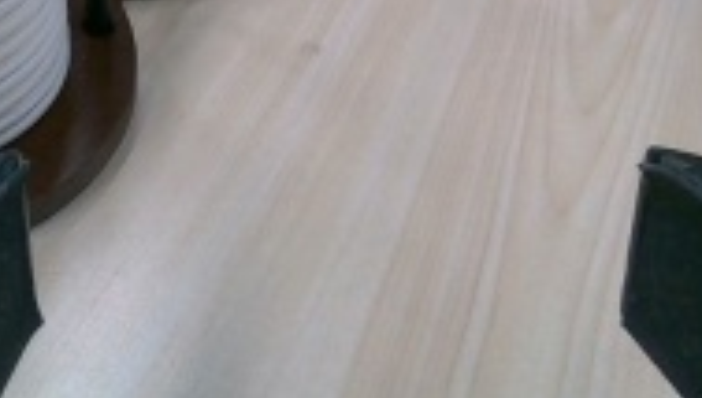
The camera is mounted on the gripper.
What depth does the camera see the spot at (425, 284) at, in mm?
198mm.
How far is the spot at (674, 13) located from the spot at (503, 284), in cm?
13cm.
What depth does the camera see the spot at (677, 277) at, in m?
0.09m.
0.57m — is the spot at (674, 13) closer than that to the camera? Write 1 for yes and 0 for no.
1
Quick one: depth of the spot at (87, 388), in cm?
17cm.
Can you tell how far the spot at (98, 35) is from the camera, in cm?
20cm.
